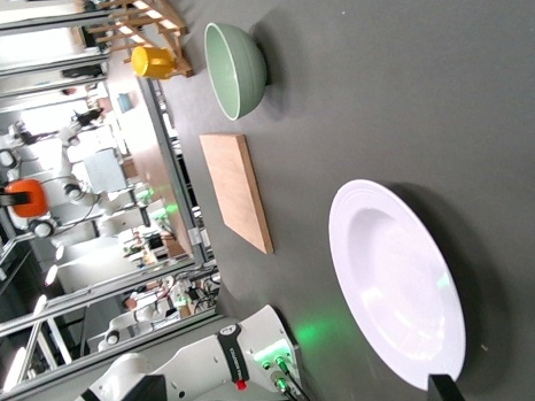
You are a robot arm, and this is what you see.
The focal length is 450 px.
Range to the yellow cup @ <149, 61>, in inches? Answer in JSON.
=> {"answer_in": 38.6}
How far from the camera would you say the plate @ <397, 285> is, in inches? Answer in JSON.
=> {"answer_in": 18.6}
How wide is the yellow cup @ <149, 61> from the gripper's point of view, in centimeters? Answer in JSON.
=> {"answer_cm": 6.5}
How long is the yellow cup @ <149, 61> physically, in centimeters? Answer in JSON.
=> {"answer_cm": 9.4}
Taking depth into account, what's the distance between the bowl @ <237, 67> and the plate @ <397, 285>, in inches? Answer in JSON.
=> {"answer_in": 13.4}
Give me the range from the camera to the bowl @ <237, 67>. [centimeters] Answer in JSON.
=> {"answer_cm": 56.8}
